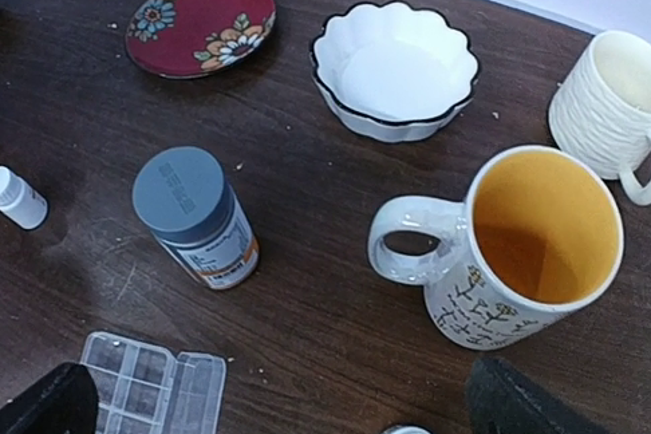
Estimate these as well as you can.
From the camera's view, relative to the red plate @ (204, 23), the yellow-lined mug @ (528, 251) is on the right.
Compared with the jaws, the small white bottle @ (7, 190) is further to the left in the image.
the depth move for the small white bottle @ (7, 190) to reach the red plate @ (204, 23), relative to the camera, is farther
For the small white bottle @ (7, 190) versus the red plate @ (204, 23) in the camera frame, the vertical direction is down.
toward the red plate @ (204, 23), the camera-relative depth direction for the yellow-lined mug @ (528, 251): farther
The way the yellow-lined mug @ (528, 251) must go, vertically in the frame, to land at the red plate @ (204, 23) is up.
